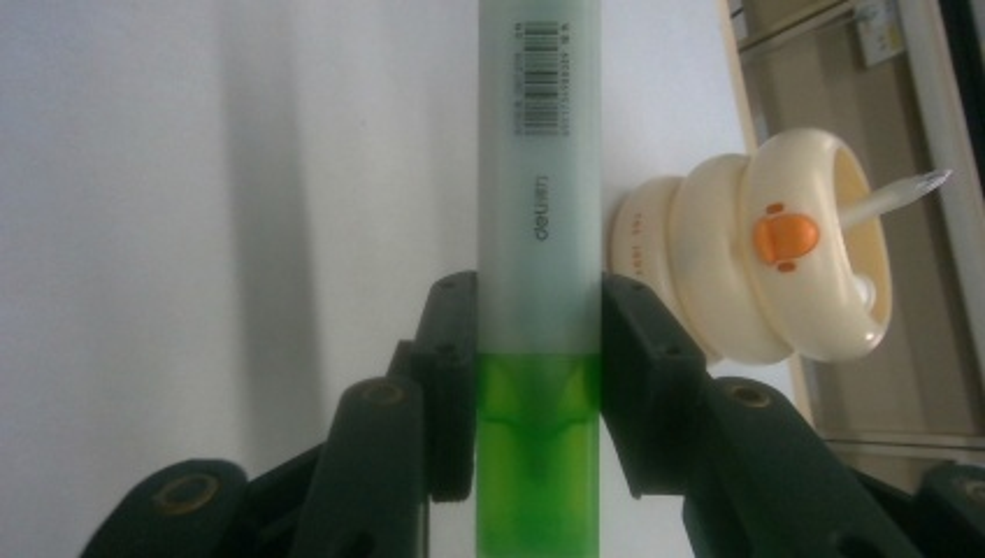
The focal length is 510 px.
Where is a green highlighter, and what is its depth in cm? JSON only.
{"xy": [537, 33], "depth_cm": 8.2}
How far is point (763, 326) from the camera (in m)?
0.211
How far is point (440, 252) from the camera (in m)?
0.185
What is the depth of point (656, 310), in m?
0.078
